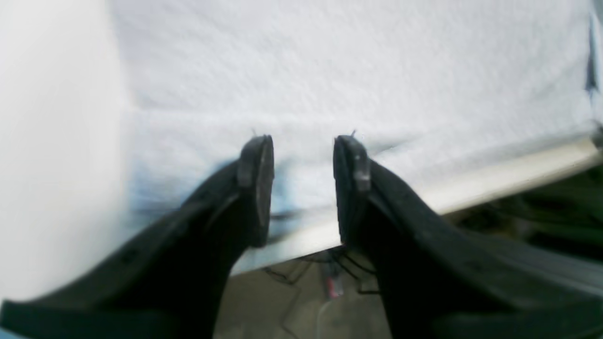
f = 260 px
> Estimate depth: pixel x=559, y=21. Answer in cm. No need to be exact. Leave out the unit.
27
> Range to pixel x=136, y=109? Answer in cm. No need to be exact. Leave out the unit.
16
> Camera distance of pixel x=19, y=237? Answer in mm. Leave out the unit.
148
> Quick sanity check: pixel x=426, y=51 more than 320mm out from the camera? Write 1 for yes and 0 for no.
0
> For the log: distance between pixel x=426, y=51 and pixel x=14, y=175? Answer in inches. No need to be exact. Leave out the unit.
12
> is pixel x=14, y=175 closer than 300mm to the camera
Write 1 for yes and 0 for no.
1
